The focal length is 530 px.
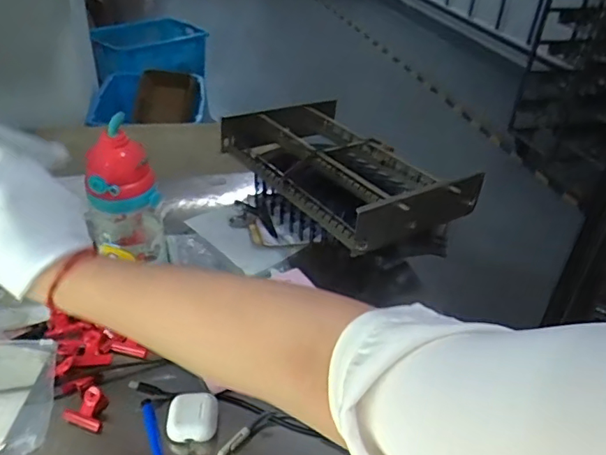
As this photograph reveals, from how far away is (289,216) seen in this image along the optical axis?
76.6cm

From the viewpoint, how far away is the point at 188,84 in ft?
8.59

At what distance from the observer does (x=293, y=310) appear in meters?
0.36

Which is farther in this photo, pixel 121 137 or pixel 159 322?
pixel 121 137

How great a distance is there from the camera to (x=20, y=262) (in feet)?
1.35

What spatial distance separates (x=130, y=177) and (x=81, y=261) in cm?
14.9

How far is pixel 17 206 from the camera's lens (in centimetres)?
40.2

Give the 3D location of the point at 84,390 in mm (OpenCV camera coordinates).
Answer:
(-214, 159, 517)

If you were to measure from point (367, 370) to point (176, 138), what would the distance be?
4.450 ft

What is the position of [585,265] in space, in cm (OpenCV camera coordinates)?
(64.0, 8.6, 120.0)

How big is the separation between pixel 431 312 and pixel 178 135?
4.306ft

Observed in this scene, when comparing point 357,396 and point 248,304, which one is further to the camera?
point 248,304

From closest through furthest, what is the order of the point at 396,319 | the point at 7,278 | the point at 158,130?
the point at 396,319 < the point at 7,278 < the point at 158,130

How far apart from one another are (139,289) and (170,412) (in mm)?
158

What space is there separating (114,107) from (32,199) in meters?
1.80

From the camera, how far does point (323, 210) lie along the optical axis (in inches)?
25.26

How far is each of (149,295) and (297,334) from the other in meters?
0.12

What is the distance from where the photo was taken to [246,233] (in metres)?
0.74

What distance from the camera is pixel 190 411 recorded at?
19.32 inches

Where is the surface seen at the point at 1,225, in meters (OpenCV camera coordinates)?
(-0.230, -0.001, 0.405)

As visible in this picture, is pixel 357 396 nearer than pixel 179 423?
Yes

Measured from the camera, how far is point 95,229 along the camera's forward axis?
0.57 meters

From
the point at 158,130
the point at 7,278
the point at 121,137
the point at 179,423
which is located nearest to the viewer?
the point at 7,278
